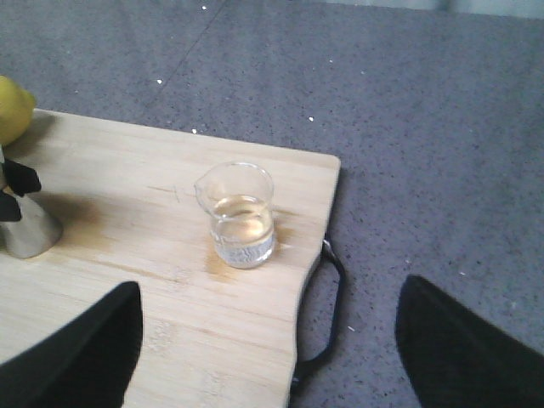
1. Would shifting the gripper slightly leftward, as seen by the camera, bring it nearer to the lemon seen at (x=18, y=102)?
yes
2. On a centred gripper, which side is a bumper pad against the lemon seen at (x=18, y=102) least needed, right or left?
right
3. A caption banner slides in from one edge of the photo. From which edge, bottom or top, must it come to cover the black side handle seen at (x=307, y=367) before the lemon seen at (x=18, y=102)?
bottom
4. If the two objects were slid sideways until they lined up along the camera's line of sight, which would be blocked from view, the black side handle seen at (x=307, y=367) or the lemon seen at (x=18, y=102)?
the lemon
